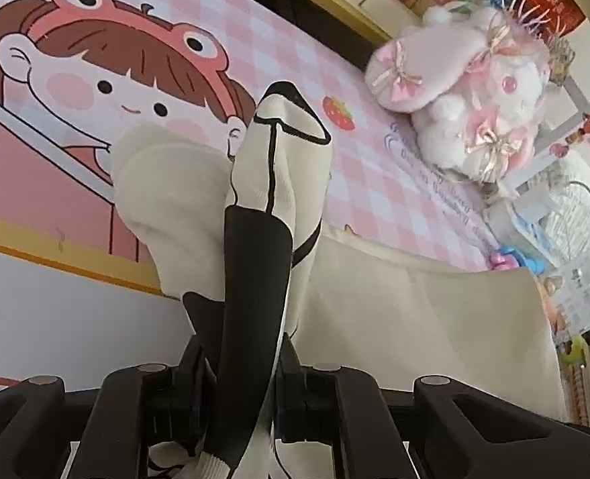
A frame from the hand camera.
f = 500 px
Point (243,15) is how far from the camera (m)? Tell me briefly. Somewhere near 0.416 m.
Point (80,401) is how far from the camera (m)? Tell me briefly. Somewhere near 0.088 m.
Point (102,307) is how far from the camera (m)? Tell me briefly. Somewhere near 0.198 m.
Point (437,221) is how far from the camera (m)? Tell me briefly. Somewhere near 0.465 m.
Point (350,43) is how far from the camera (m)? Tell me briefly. Somewhere near 0.565 m.
